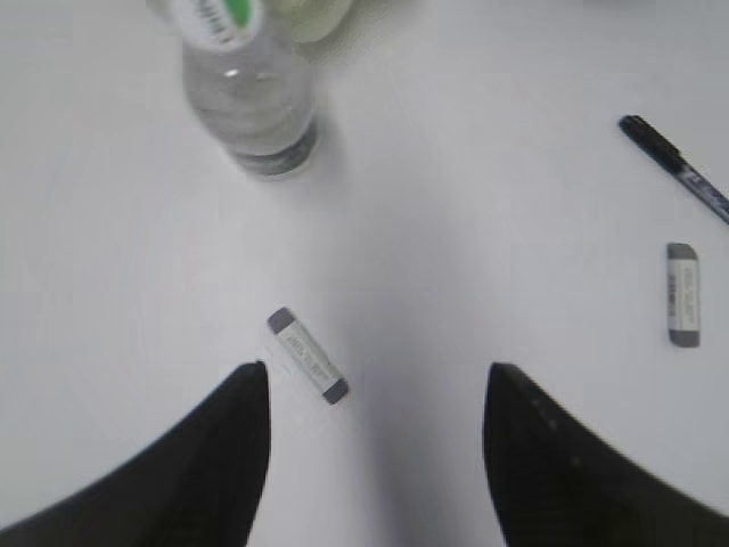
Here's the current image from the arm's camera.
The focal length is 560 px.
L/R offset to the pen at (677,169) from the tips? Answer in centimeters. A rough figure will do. 20 right
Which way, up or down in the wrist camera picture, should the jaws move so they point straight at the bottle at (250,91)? up
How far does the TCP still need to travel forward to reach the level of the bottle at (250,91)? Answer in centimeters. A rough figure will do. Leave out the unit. 13
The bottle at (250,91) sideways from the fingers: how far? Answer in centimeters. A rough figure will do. 5 left
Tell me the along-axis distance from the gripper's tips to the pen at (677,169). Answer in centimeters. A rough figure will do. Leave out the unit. 26
